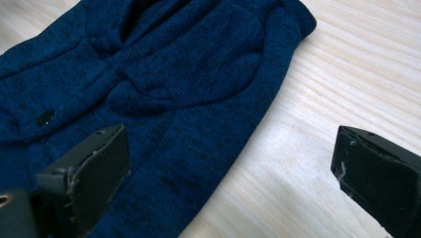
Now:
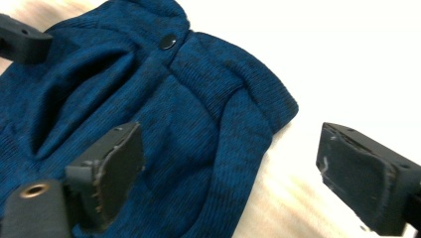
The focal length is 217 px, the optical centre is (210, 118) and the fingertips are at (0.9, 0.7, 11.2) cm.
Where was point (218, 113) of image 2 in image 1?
[263, 18]
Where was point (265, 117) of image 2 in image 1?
[296, 21]
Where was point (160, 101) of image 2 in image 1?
[220, 11]
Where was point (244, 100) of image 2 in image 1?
[282, 11]
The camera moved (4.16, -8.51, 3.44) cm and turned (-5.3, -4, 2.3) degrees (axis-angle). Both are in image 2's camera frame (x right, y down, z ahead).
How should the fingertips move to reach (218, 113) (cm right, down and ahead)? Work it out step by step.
Match in image 1: (263, 18)
Lens distortion: small
Corrected for the turn = (263, 18) rotated by (5.3, 4, -2.3) degrees = (278, -12)
Parallax in y = -12 - 113 = -125 px
Pixels from centre = -12 - 118 = -130 px
Depth = (focal length * move down - pixels from centre * move ahead) / parallax = (217 * (-8.51) - (-130) * 3.44) / (-125) = (-1846.67 - (-447.2)) / (-125) = -1399.47 / (-125) = 11.2 cm
Right of the camera = (x - centre x) * depth / focal length = (218 - 210) * 11.2 / 217 = 0.4 cm
Down from the camera = (y - centre y) * depth / focal length = (113 - 118) * 11.2 / 217 = -0.3 cm
Offset = (right, down, depth) - fingertips = (0.4, -0.3, 11.2) - (0.9, 0.7, 11.2) = (-0.5, -1.0, 0.0) cm
Is that point where the fingertips would close? yes
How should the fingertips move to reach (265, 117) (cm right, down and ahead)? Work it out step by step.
Match in image 1: (296, 21)
Lens distortion: small
Corrected for the turn = (296, 21) rotated by (5.3, 4, -2.3) degrees = (314, -12)
Parallax in y = -12 - 117 = -129 px
Pixels from centre = -12 - 118 = -130 px
Depth = (focal length * move down - pixels from centre * move ahead) / parallax = (217 * (-8.51) - (-130) * 3.44) / (-129) = (-1846.67 - (-447.2)) / (-129) = -1399.47 / (-129) = 10.8 cm
Right of the camera = (x - centre x) * depth / focal length = (265 - 210) * 10.8 / 217 = 2.7 cm
Down from the camera = (y - centre y) * depth / focal length = (117 - 118) * 10.8 / 217 = 0.0 cm
Offset = (right, down, depth) - fingertips = (2.7, 0.0, 10.8) - (0.9, 0.7, 11.2) = (1.8, -0.7, -0.4) cm
Is that point where the fingertips would close? yes
